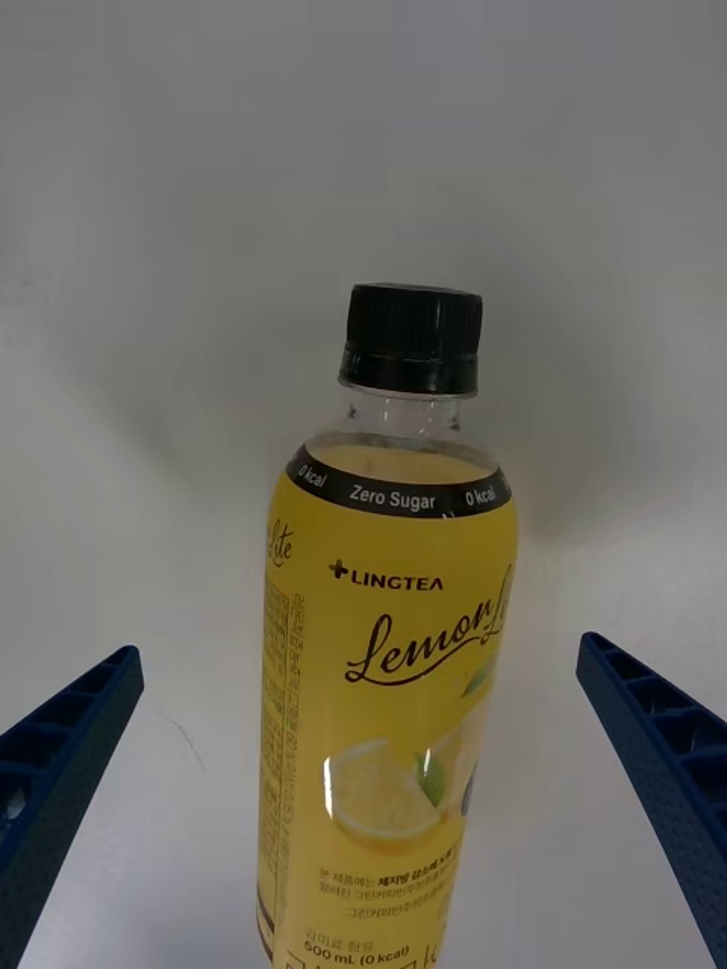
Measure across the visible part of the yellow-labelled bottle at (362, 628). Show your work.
Actual span ≈ 5.8 cm
Edges: (264, 624), (501, 634)
Apparent span = √((501 − 264)² + (634 − 624)²) = 237 px
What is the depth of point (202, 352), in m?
0.187
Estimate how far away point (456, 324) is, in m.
0.127
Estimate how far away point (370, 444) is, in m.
0.132
